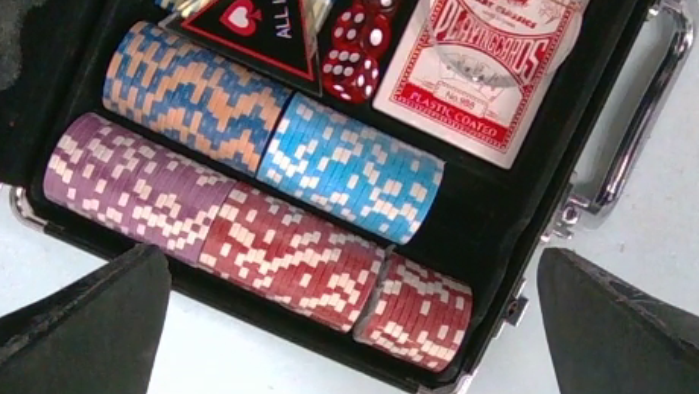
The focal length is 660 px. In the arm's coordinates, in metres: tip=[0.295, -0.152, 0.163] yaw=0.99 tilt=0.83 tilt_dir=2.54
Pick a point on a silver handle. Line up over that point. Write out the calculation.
Silver handle: pixel (676, 6)
Going straight down, the gripper lands at: (344, 212)
Error right in the picture ≈ 0.140 m
Error up in the picture ≈ 0.084 m
Picture right, in the arm's axes = (cos(yaw), sin(yaw)) = (cos(0.99), sin(0.99)) = (0.549, 0.836)
Picture up, in the arm's axes = (-sin(yaw), cos(yaw)) = (-0.836, 0.549)
Move = error right * picture right + error up * picture up = 0.140 * (0.549, 0.836) + 0.084 * (-0.836, 0.549) = (0.007, 0.163) m
Target = tip + move = (0.295, -0.152) + (0.007, 0.163) = (0.302, 0.011) m
Distance to move = sqrt(0.007^2 + 0.163^2) = 0.163 m
Lined up to begin with (within 0.02 m)? 0.163 >= 0.02, so no
